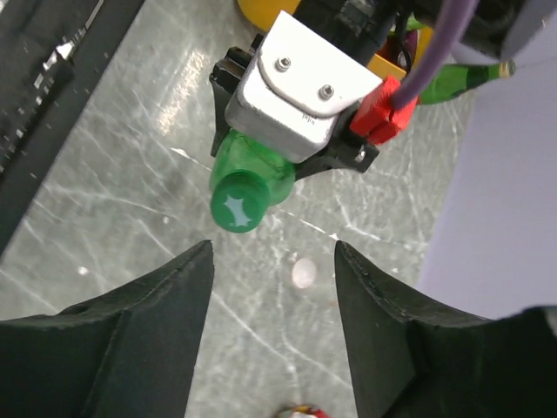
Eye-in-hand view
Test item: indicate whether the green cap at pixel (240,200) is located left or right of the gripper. Left.
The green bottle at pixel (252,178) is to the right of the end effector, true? No.
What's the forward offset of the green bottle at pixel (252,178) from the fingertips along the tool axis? Approx. 5.8 cm.
